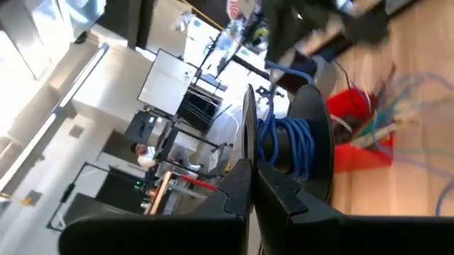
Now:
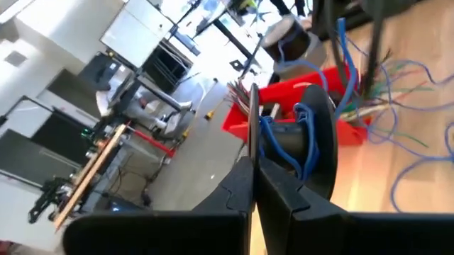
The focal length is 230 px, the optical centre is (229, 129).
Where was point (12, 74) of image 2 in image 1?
[74, 145]
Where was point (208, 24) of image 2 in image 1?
[227, 61]
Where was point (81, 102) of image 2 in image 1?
[131, 157]
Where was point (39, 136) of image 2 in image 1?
[101, 195]
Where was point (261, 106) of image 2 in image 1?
hidden
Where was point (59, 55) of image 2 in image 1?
[108, 120]
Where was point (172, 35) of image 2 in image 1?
[197, 78]
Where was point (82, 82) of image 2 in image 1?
[129, 139]
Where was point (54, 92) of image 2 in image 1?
[108, 152]
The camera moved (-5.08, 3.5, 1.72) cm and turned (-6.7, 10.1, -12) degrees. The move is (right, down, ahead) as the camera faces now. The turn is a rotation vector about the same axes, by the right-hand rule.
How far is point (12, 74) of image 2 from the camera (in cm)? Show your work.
Match in image 1: (74, 145)
Lens distortion: small
Without the rotation = (74, 145) rotated by (6.7, -10.1, 12) degrees = (8, 76)
Disparity in x = 8 - 12 = -4 px, too small to triangulate
Estimated depth ≈ 320.4 cm
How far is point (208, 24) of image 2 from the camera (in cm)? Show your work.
Match in image 1: (227, 61)
Lens distortion: small
Without the rotation = (227, 61) rotated by (6.7, -10.1, 12) degrees = (203, 26)
Disparity in x = 203 - 208 = -5 px, too small to triangulate
Estimated depth ≈ 247.9 cm
